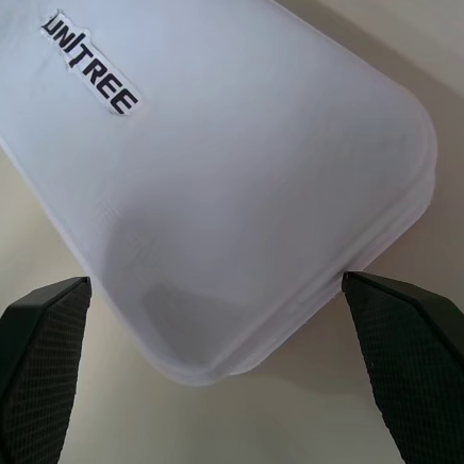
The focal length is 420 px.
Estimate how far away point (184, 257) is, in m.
0.099
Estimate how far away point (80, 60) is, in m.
0.131
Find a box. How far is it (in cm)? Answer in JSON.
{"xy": [193, 177], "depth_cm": 10.4}
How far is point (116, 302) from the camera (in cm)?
10.4
